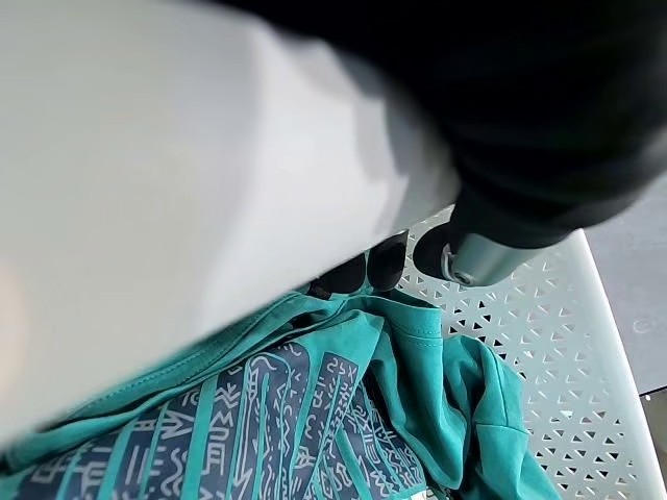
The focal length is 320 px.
Operator: point (7,196) further than 3 inches from cam
(Y/N)
Robot: N
Operator: Which one's nearer, point (186,329) or point (399,217)?
Robot: Point (186,329)
Operator: I'm checking: point (456,133) further than 4 inches from the camera? (Y/N)
Robot: N
